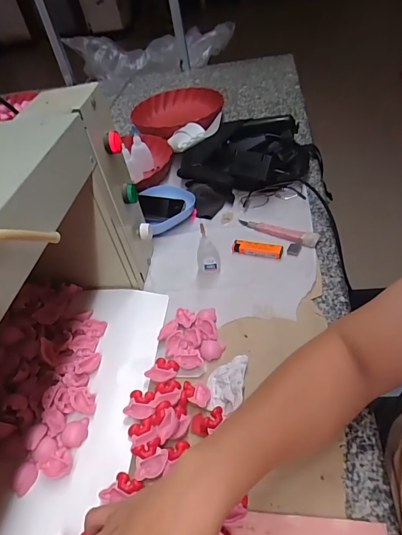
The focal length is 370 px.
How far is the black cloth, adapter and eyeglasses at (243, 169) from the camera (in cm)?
74.9
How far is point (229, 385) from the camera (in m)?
0.438
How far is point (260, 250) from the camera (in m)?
0.604
